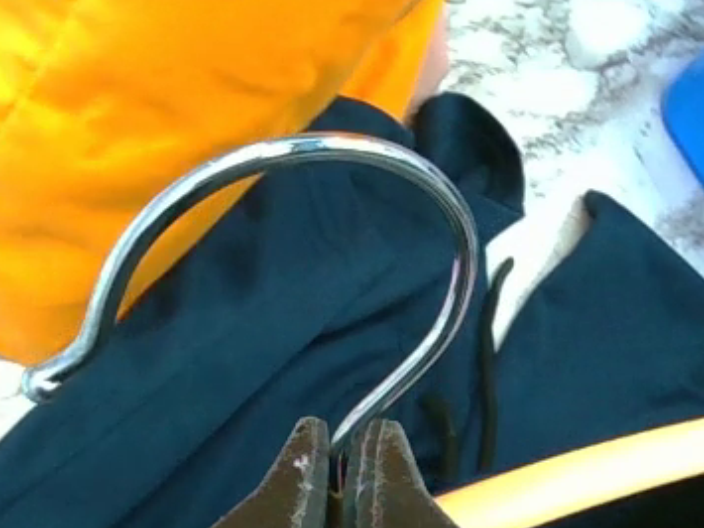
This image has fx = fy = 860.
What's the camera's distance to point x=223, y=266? About 32.6 cm.
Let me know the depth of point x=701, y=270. Estimated at 49.5 cm.
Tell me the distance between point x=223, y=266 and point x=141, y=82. It comes to 13.1 cm.
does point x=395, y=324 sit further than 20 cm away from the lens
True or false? true
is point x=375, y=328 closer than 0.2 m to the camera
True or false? false
